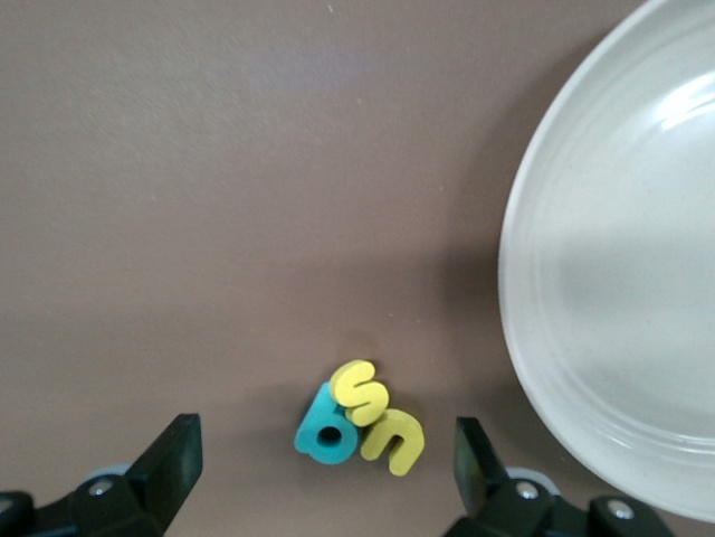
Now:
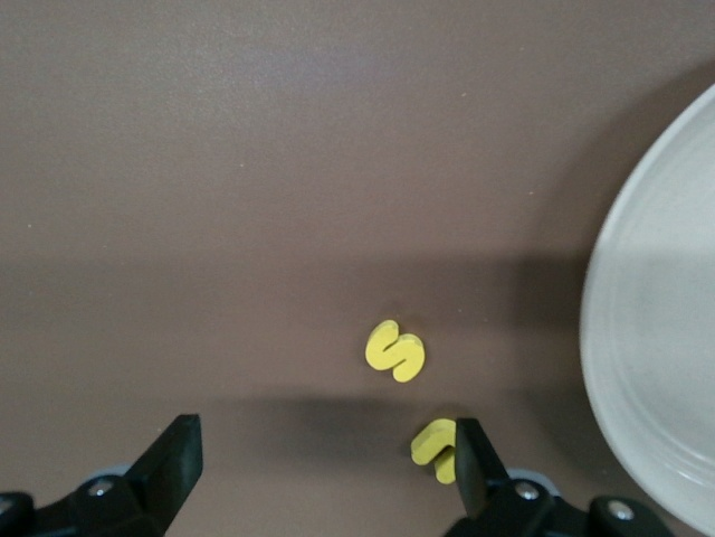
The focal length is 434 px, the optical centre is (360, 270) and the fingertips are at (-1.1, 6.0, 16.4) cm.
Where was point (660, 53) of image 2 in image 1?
[542, 37]
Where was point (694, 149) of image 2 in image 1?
[588, 125]
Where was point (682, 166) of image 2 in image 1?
[580, 143]
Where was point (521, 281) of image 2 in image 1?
[445, 276]
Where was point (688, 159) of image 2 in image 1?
[585, 135]
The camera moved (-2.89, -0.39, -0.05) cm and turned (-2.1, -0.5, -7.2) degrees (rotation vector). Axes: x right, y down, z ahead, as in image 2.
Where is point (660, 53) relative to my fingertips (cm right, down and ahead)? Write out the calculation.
Same point in image 1: (542, 37)
Lens distortion: small
With the camera's turn undone = (542, 37) rotated by (2.1, 0.5, 7.2) degrees = (580, 41)
Shift in x = 580 − 660 = -80 px
Pixels from centre = 580 − 360 = 220 px
Depth = (focal length × move right − pixels from centre × move ahead) ÷ shift = (434 × (-2.89) − 220 × (-0.05)) ÷ (-80) = (-1254.26 − (-11)) ÷ (-80) = -1243.26 ÷ (-80) = 15.5 cm
Right of the camera ≈ 10.9 cm
Down from the camera ≈ -7.8 cm
Offset = (right, down, depth) − fingertips = (10.9, -7.8, 15.5) − (-1.1, 6.0, 16.4) = (12.0, -13.8, -0.9) cm
Would the fingertips close on that exact spot? no
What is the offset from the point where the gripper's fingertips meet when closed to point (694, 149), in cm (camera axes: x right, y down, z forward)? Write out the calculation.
Same point in image 1: (588, 125)
Lens distortion: small
With the camera's turn undone = (588, 125) rotated by (2.1, 0.5, 7.2) degrees = (613, 137)
Shift in x = 613 − 694 = -81 px
Pixels from centre = 613 − 360 = 253 px
Depth = (focal length × move right − pixels from centre × move ahead) ÷ shift = (434 × (-2.89) − 253 × (-0.05)) ÷ (-81) = (-1254.26 − (-12.65)) ÷ (-81) = -1241.61 ÷ (-81) = 15.3 cm
Right of the camera = (x − centre x) × depth ÷ focal length = (694 − 360) × 15.3 ÷ 434 = 11.8 cm
Down from the camera = (y − centre y) × depth ÷ focal length = (149 − 270) × 15.3 ÷ 434 = -4.3 cm
Offset = (right, down, depth) − fingertips = (11.8, -4.3, 15.3) − (-1.1, 6.0, 16.4) = (12.9, -10.3, -1.1) cm
Would the fingertips close on that exact spot? no
